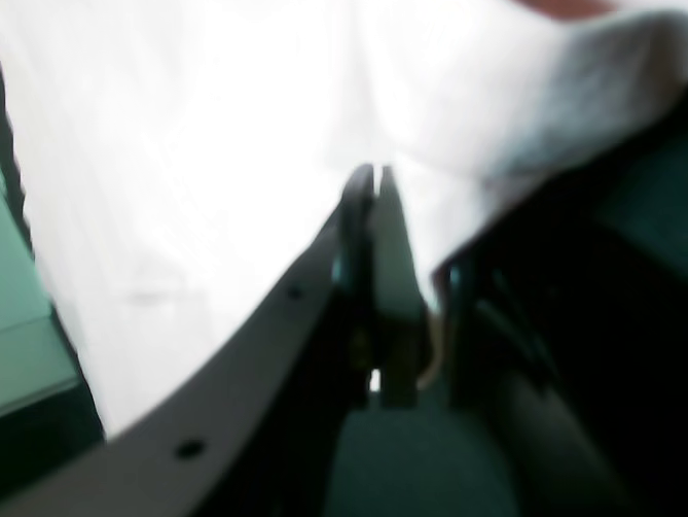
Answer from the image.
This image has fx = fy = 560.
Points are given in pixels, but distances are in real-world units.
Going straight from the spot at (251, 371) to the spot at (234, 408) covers 0.7 cm.
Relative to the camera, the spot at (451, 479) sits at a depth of 15.0 cm.
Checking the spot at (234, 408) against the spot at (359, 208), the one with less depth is the spot at (234, 408).
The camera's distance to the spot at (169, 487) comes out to 5.5 cm.
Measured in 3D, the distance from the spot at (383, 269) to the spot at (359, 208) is 1.3 cm.
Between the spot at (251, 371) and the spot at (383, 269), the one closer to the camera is the spot at (251, 371).
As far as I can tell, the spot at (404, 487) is 17.1 cm from the camera.
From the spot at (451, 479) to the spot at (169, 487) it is 11.2 cm.
